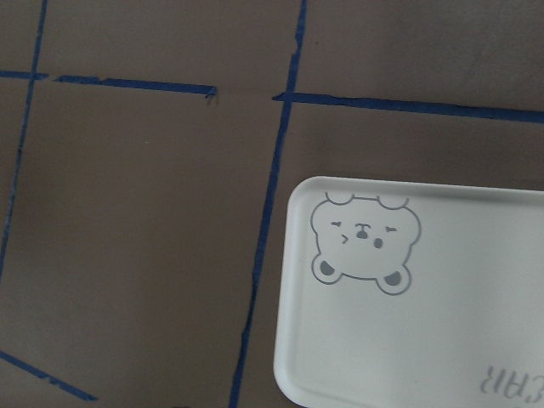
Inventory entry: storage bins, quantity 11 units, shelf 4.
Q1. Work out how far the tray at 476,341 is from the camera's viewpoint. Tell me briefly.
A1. Approximately 13.2 in.

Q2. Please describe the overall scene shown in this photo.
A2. A white, tray-like item with rounded corners rests on a brown surface marked with dark blue lines. It bears a simple line drawing of a bear's face, which appears upside down, and some partly visible lettering. The rest of the surface in view is largely empty.

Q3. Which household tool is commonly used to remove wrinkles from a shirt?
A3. A clothes iron

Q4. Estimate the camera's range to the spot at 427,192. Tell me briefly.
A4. The camera is 14.0 in from the spot at 427,192.

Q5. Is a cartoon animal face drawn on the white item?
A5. Yes, it is.

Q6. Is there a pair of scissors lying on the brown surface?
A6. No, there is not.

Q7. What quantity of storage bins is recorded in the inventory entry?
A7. 11 units

